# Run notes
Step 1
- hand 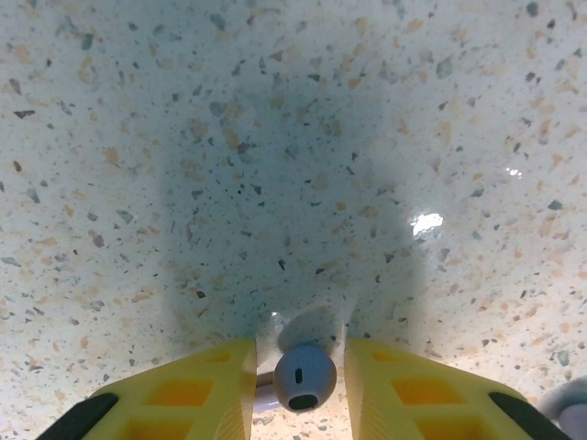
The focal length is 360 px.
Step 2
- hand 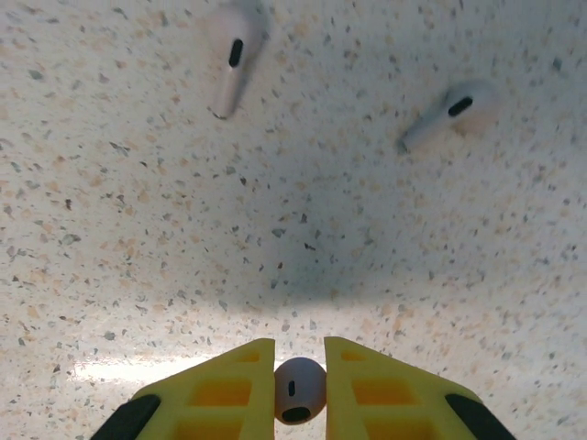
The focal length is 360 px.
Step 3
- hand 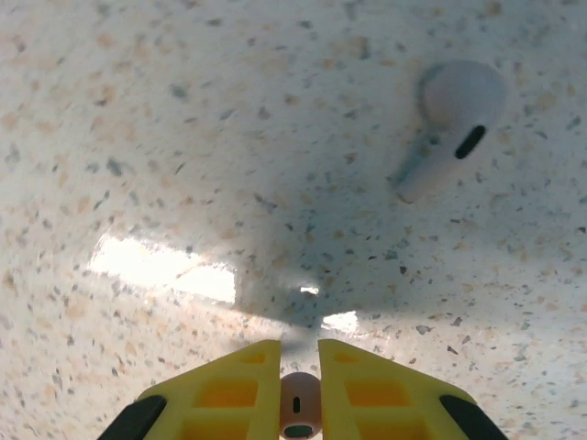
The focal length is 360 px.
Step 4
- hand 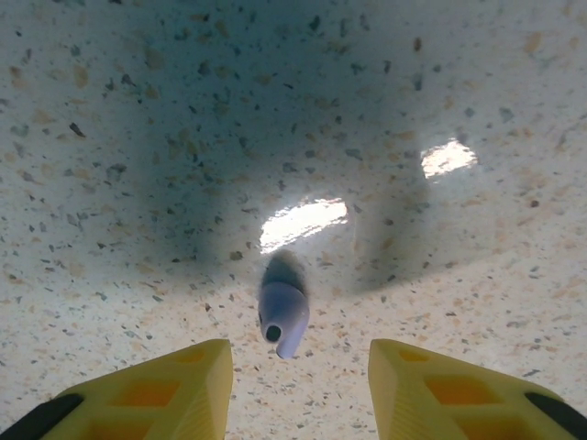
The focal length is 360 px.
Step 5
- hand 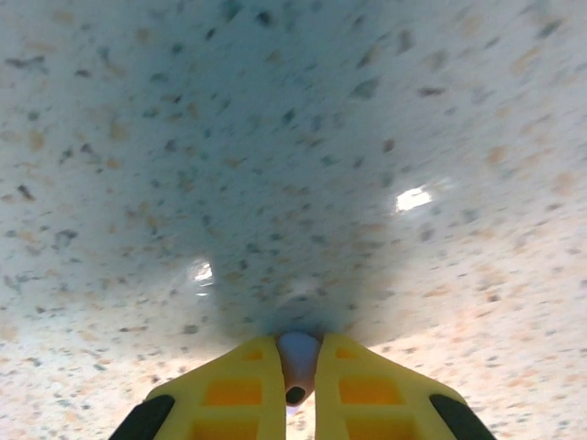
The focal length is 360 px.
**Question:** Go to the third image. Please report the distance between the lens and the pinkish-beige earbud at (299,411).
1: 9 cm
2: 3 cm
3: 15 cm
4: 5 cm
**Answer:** 1: 9 cm

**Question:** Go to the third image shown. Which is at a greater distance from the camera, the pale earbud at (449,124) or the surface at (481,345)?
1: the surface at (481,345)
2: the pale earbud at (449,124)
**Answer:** 1: the surface at (481,345)

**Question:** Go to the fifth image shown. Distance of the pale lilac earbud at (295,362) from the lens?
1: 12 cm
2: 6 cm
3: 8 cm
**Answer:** 3: 8 cm

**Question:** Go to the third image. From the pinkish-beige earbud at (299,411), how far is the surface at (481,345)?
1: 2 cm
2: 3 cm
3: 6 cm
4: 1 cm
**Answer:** 3: 6 cm

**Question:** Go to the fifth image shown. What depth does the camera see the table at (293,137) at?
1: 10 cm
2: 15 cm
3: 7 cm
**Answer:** 3: 7 cm

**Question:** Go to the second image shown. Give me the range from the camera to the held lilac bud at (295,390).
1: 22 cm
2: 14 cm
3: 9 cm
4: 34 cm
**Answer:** 3: 9 cm

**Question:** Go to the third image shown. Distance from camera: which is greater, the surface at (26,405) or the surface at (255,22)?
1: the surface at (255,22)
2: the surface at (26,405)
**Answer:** 2: the surface at (26,405)

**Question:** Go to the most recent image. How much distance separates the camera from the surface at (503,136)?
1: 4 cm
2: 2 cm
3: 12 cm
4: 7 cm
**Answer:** 4: 7 cm

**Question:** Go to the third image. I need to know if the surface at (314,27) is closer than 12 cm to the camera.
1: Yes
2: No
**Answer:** 1: Yes

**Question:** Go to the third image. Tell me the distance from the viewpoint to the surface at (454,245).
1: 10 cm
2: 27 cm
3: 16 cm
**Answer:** 1: 10 cm

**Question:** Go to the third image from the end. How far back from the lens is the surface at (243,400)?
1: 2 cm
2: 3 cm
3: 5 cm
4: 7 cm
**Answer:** 4: 7 cm

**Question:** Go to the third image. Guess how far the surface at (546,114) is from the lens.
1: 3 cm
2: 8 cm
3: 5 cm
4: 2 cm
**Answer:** 2: 8 cm

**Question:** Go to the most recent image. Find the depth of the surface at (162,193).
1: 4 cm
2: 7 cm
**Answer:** 2: 7 cm

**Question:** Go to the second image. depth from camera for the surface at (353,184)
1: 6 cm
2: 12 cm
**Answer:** 2: 12 cm

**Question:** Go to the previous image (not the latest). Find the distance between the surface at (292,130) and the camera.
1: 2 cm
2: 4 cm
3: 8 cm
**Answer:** 3: 8 cm

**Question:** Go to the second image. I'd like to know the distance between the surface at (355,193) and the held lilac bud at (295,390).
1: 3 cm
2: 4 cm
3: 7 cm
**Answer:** 3: 7 cm

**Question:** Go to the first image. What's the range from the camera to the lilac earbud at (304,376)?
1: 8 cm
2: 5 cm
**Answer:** 1: 8 cm

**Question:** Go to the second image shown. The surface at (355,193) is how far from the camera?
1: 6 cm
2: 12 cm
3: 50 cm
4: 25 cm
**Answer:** 2: 12 cm

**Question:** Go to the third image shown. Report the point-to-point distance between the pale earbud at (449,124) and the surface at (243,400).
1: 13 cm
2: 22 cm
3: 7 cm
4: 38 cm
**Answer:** 3: 7 cm

